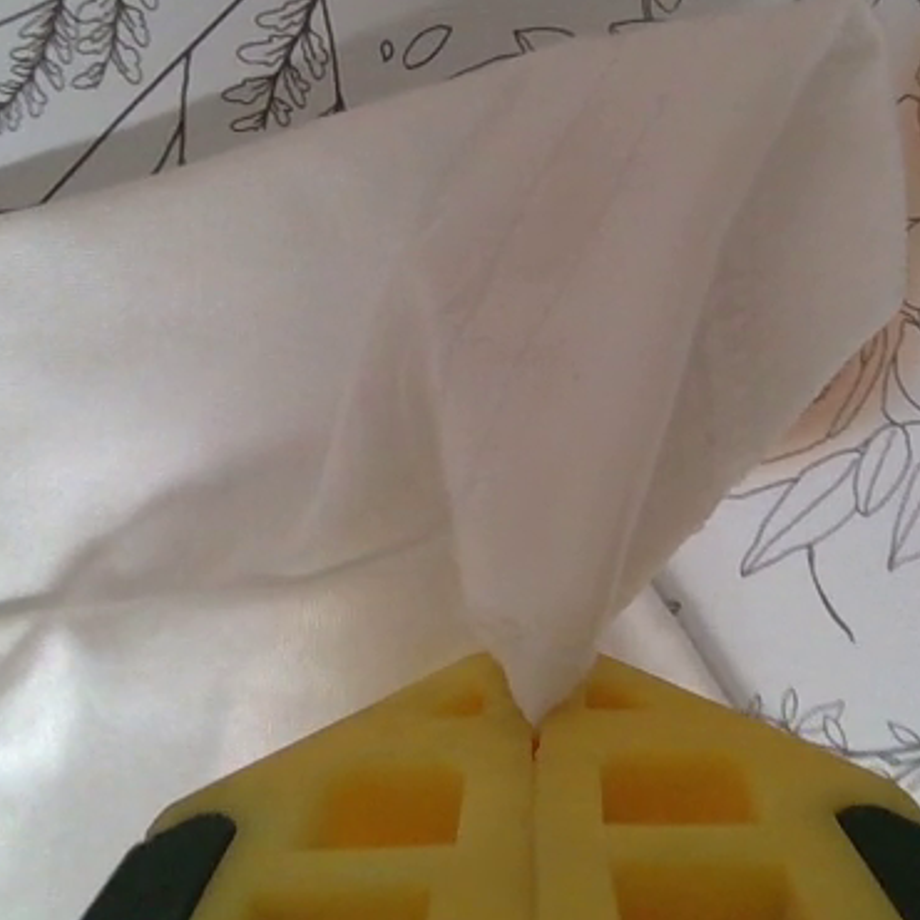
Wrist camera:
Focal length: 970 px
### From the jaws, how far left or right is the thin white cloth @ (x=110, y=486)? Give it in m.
0.048 metres left

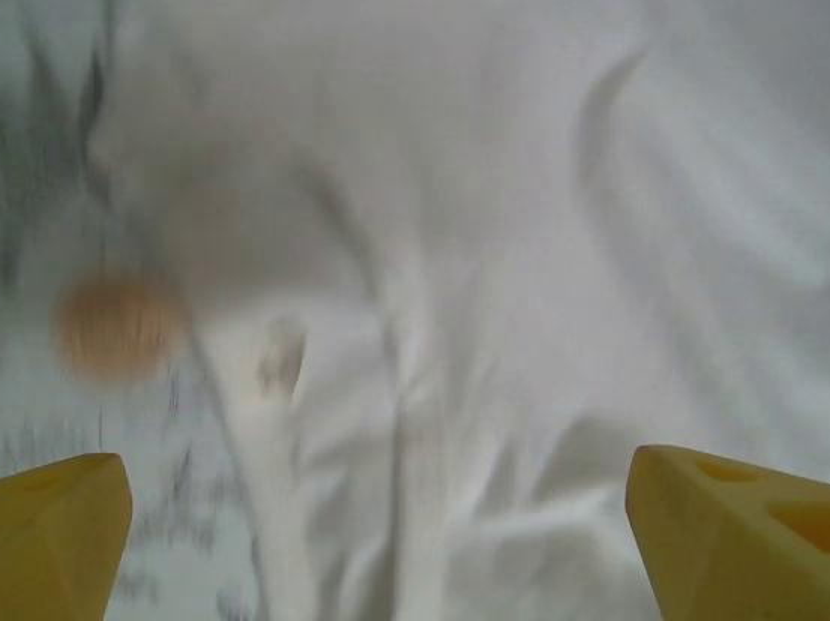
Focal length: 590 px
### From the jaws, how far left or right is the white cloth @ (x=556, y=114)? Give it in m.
0.079 metres right

